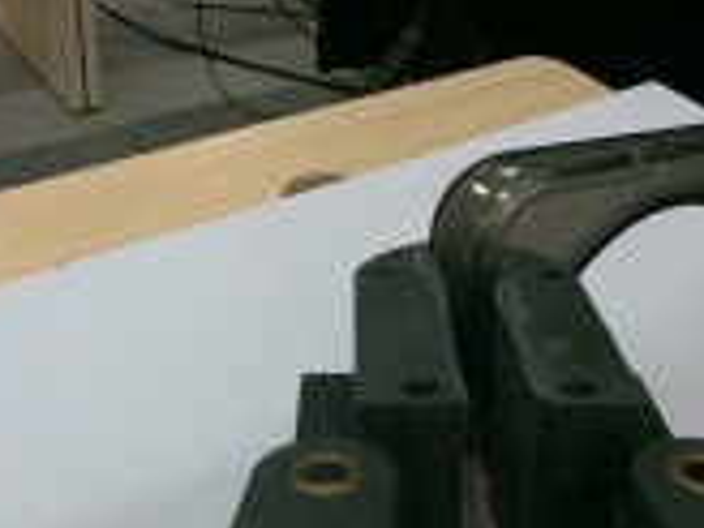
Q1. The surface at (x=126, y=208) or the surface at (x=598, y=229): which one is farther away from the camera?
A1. The surface at (x=126, y=208)

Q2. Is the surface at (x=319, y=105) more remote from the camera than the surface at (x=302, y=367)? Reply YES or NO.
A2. YES

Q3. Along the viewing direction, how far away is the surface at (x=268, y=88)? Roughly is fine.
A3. 1.95 m

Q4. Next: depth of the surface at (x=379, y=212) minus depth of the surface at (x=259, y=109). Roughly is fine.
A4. -1.41 m

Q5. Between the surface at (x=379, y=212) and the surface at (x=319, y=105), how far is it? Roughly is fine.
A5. 1.46 m

